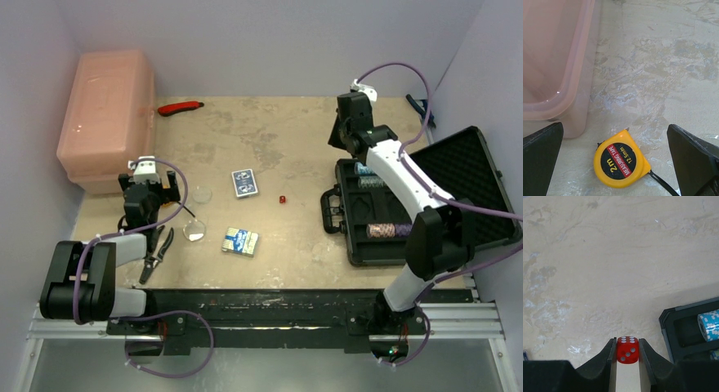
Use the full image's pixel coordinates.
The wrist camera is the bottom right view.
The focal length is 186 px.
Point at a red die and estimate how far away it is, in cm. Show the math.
Position in the image: (627, 350)
Endpoints: (627, 336), (627, 363)
Size in the image = 363 − 336 = 27 px
Physical size ≈ 1.9 cm
Distance = focal length × physical size ÷ size in the image = 186 × 1.9 ÷ 27 = 13.1 cm
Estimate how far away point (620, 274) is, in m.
0.35
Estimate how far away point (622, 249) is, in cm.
35.3
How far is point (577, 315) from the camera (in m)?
0.35
